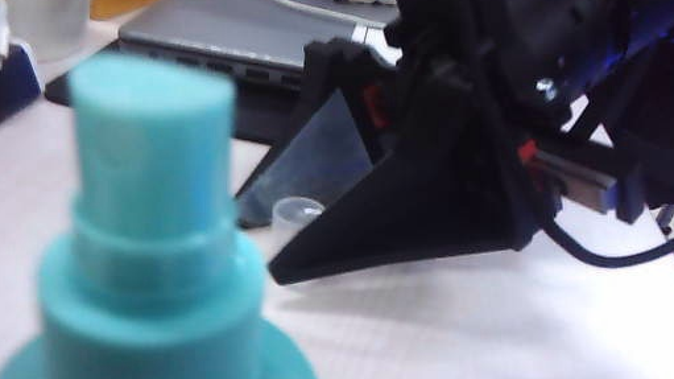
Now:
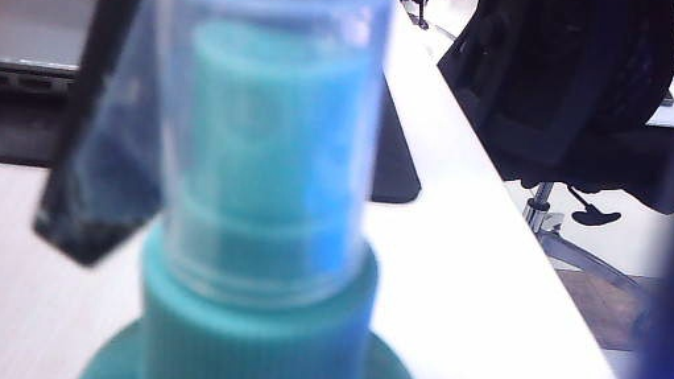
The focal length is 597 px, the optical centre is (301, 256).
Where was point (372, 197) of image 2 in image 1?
hidden
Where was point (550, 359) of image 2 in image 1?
[667, 334]
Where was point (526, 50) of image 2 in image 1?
[663, 66]
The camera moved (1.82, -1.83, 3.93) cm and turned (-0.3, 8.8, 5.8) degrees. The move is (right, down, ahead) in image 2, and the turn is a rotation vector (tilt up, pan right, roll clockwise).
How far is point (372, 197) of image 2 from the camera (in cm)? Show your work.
Match in image 1: hidden, so can't triangulate
Depth ≈ 26.5 cm
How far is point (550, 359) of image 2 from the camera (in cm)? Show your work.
Match in image 1: (667, 334)
Lens distortion: small
Corrected for the turn = (667, 334) rotated by (0.3, -8.8, -5.8) degrees = (556, 295)
Disparity in y = 295 − 359 = -64 px
Pixels from centre = 295 − 256 = 39 px
Depth = (focal length × move down − pixels from centre × move ahead) / disparity = (597 × (-1.83) − 39 × 3.93) / (-64) = (-1092.51 − 153.27) / (-64) = -1245.78 / (-64) = 19.5 cm
